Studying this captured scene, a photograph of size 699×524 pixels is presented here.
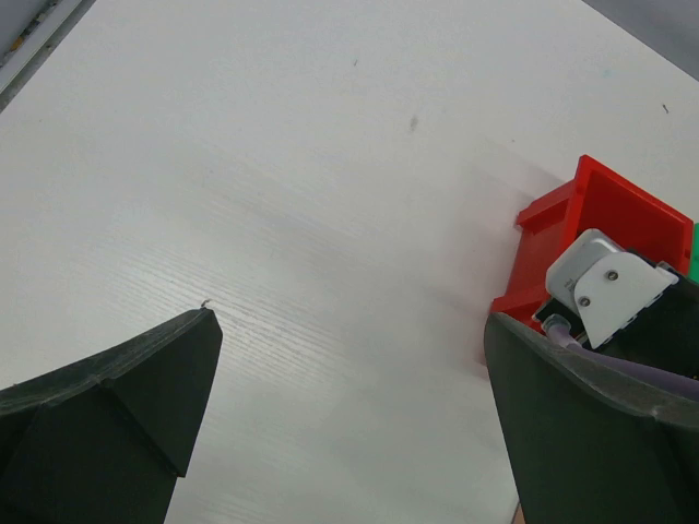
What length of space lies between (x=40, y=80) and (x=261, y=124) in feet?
0.506

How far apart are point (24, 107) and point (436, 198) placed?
1.027 feet

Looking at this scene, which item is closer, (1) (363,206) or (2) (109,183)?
(2) (109,183)

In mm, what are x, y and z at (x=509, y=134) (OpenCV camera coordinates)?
(154, -122, 451)

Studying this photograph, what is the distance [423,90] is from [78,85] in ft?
0.915

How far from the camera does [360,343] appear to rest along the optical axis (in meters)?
0.358

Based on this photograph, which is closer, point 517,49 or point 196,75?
point 196,75

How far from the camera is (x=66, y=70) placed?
0.345 metres

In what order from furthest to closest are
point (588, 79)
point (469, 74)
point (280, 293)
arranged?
point (588, 79) > point (469, 74) > point (280, 293)

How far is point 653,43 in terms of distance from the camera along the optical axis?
1.808ft

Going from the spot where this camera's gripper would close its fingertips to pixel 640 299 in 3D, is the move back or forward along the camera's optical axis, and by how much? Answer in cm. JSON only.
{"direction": "forward", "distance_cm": 9.0}

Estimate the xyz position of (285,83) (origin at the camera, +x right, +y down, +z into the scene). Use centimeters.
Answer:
(-5.3, -14.8, 39.5)

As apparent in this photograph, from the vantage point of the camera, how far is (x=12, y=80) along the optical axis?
33.6 centimetres

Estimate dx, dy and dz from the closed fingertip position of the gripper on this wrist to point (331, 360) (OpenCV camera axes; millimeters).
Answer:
(-13, 54, 199)

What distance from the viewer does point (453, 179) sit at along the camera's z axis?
41.9cm

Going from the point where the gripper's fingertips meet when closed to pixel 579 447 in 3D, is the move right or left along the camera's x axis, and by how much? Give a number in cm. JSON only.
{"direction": "right", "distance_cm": 4.0}

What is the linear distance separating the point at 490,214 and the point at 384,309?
137 millimetres

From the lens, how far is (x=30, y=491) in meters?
0.069

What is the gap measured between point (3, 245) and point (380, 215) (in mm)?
261

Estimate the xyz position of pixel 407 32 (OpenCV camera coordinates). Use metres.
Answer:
(0.055, -0.216, 0.445)

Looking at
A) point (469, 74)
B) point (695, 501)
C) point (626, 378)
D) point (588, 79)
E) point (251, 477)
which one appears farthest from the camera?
point (588, 79)

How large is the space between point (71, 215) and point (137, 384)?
272mm

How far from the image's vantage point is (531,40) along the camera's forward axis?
49.1 cm

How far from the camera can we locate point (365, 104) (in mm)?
412

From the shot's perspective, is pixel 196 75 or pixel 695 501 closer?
pixel 695 501

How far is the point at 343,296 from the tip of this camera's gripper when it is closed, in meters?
0.214

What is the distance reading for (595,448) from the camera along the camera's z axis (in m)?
0.074
